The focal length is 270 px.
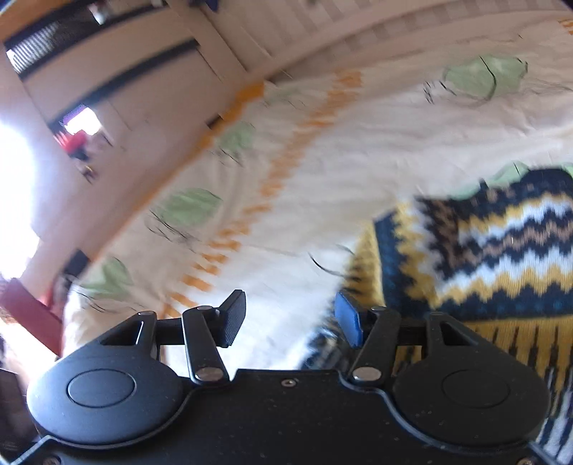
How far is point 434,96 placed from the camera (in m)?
0.426

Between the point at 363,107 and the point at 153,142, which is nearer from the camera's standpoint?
the point at 363,107

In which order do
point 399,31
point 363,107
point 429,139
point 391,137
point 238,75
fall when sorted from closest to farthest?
point 429,139
point 391,137
point 363,107
point 399,31
point 238,75

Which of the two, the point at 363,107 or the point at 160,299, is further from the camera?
the point at 363,107

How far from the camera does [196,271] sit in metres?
0.438

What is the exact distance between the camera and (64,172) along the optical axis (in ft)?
1.913

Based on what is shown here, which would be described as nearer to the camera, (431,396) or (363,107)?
(431,396)

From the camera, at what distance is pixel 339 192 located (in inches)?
14.48

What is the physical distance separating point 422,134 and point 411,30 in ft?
2.166

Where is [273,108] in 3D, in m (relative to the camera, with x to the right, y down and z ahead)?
(-0.050, -0.382, 0.749)

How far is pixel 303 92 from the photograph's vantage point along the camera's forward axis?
776 millimetres

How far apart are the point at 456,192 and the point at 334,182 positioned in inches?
7.55

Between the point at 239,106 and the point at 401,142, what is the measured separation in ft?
2.533

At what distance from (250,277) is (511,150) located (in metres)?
0.360

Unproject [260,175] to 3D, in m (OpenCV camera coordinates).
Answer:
(-0.067, -0.135, 0.600)

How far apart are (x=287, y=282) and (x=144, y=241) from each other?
0.390 meters

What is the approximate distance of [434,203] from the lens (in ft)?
0.681

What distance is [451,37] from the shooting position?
22.46 inches

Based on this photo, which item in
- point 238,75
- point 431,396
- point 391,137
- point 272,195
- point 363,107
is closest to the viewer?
point 431,396

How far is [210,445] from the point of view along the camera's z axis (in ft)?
0.116

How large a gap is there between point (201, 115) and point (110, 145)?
1.260ft

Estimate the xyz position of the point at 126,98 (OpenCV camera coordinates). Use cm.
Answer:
(-58.9, -48.7, 74.0)

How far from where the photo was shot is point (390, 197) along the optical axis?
0.306 m
